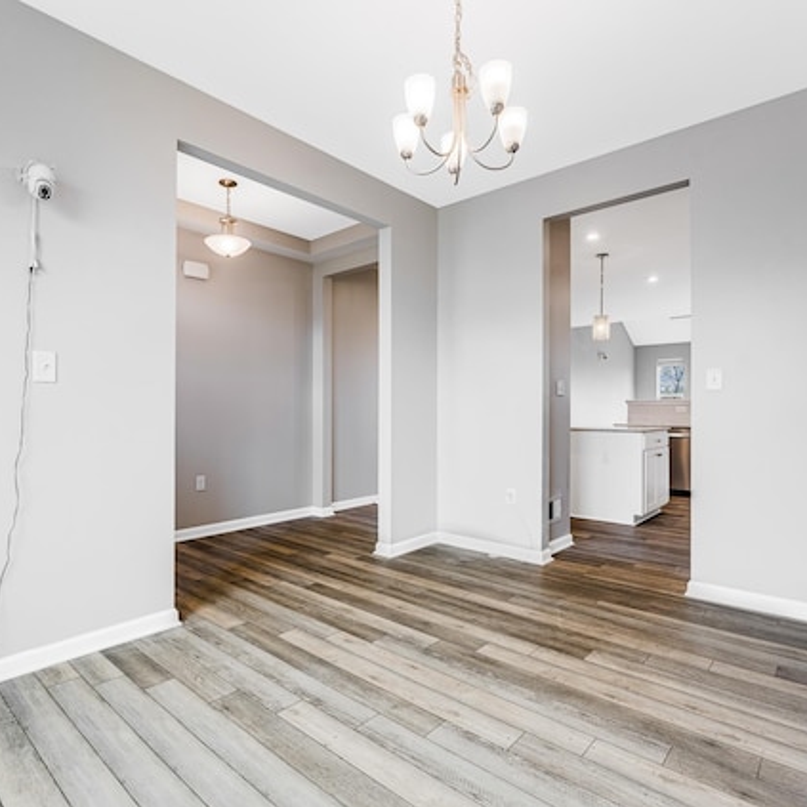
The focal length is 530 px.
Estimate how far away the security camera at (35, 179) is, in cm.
201.4
